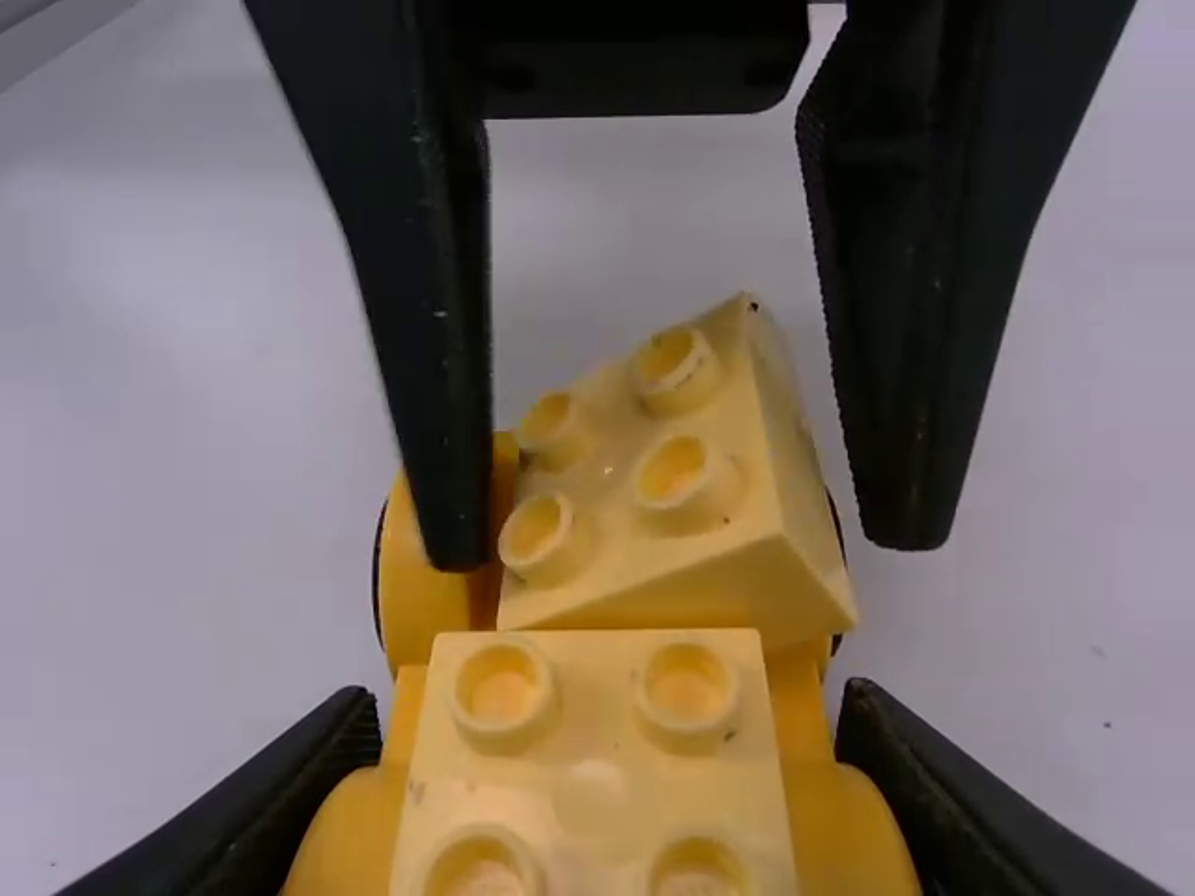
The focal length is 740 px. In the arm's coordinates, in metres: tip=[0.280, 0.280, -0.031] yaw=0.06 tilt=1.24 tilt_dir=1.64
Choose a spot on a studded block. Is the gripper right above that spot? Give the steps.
Studded block: pixel (596, 758)
Going straight down, the gripper lands at: (605, 725)
Error right in the picture ≈ 0.000 m
Error up in the picture ≈ -0.016 m
Picture right, in the arm's axes = (cos(yaw), sin(yaw)) = (cos(0.06), sin(0.06)) = (0.998, 0.060)
Picture up, in the arm's axes = (-sin(yaw), cos(yaw)) = (-0.060, 0.998)
Move = error right · picture right + error up · picture up = 0.000 · (0.998, 0.060) + (-0.016) · (-0.060, 0.998) = (0.001, -0.016) m
Target = tip + move = (0.280, 0.280) + (0.001, -0.016) = (0.281, 0.264) m
Distance to move = √(0.001² + (-0.016)²) = 0.016 m
Lined up (within 0.02 m)? 0.016 < 0.02, so yes
